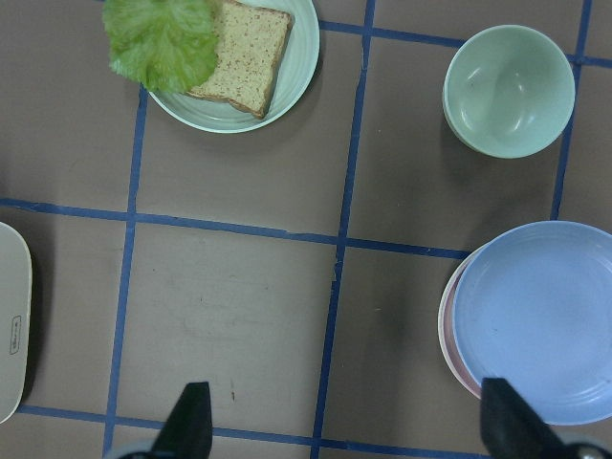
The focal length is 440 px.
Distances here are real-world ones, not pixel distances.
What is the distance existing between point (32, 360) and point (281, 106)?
410 millimetres

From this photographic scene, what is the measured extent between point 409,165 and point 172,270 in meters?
0.298

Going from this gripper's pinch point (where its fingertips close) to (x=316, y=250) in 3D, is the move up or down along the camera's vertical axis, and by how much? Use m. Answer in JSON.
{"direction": "up", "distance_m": 0.036}

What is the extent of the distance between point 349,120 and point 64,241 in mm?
354

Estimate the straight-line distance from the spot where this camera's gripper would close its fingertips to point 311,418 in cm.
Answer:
39.6

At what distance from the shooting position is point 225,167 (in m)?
0.506

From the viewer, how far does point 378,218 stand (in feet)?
1.680

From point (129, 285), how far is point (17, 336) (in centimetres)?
12.5

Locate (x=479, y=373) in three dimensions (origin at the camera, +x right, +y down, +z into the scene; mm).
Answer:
(195, 162, 504)

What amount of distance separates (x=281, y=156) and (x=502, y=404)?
41.1 cm

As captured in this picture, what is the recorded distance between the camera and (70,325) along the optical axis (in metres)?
0.511

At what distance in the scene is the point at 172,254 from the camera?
1.670 ft

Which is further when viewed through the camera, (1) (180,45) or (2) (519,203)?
(2) (519,203)

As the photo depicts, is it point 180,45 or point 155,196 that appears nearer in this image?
point 180,45

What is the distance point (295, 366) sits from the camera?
0.517 metres

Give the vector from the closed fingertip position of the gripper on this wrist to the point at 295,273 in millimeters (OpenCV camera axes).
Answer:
(-28, -8, 352)

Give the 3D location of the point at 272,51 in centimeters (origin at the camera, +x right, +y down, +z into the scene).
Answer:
(-4.0, -19.6, 48.2)

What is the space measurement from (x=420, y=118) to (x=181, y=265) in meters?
0.322

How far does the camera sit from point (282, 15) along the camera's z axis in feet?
1.591

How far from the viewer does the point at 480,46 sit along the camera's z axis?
0.469 m

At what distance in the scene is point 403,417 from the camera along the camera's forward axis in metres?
0.523

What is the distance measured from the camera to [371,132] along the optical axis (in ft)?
1.665

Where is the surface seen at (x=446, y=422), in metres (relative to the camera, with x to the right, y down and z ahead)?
(0.163, 0.226, 0.525)

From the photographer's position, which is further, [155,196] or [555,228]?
[155,196]

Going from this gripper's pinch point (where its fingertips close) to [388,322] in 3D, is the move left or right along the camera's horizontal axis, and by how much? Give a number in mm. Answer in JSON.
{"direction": "right", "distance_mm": 81}
